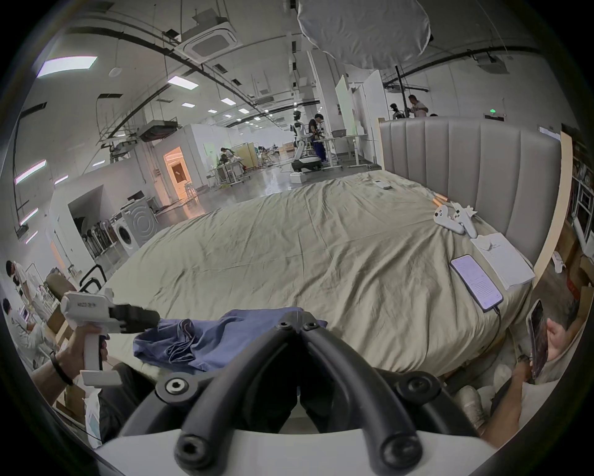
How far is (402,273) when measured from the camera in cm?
35.3

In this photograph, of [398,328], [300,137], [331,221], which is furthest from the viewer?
[300,137]

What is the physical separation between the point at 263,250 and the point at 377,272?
364mm

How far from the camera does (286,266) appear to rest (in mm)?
483

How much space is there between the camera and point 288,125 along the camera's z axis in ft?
21.272

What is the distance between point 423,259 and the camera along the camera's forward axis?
1.201ft

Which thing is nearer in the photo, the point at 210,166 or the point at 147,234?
the point at 147,234

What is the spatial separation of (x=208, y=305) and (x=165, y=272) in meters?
0.383

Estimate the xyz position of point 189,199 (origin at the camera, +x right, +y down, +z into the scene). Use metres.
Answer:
(-4.073, -1.471, 5.713)

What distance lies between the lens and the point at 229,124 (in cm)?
631.4

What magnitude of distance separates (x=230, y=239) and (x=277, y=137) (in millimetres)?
7391

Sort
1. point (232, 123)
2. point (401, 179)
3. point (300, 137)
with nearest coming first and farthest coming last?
point (401, 179) → point (300, 137) → point (232, 123)

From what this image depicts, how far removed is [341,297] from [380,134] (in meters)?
1.138

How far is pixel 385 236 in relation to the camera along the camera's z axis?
1.587 feet

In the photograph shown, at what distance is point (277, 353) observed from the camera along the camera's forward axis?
0.224ft

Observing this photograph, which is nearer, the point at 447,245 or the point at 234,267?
the point at 447,245

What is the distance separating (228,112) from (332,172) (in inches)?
240.34

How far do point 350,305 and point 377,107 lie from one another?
3.219 m

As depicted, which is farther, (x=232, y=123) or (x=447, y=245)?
(x=232, y=123)

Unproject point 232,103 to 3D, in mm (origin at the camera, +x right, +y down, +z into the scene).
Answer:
(-2765, -5761, 5760)

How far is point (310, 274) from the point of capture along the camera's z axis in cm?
43.5

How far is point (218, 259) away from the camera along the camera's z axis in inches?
23.17

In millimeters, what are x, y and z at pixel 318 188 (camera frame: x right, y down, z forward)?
(129, -296, 1024)
